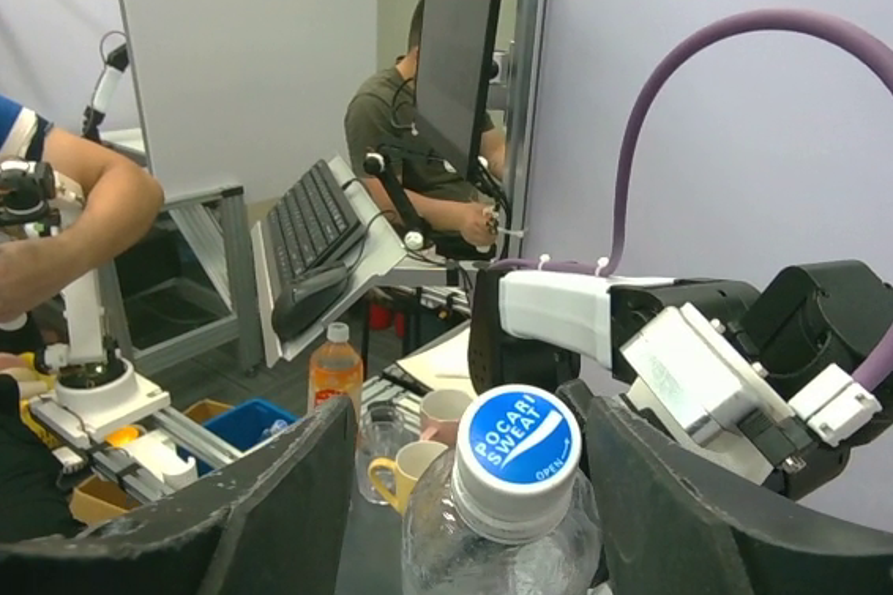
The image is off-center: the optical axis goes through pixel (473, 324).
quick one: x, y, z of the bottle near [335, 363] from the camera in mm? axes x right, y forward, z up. (-201, 901, -58)
